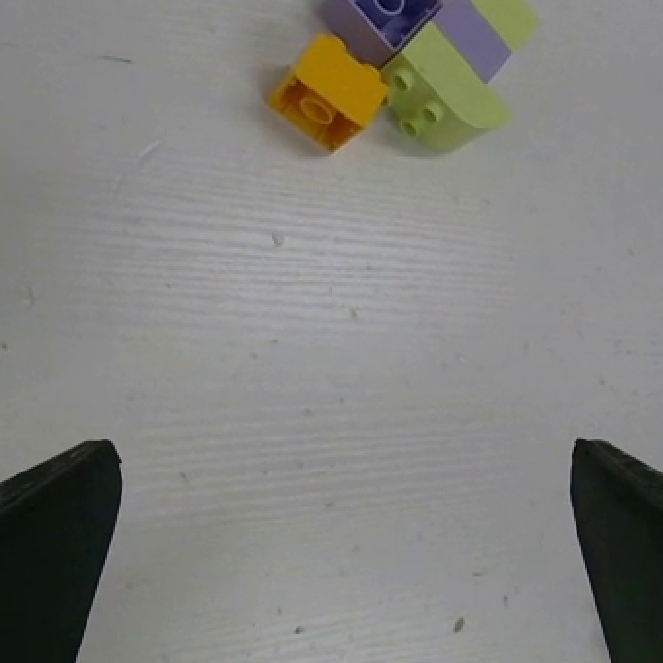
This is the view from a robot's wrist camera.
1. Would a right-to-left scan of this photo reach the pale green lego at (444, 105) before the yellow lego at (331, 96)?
yes
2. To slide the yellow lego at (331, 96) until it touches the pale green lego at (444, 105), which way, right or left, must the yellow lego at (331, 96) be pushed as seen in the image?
right
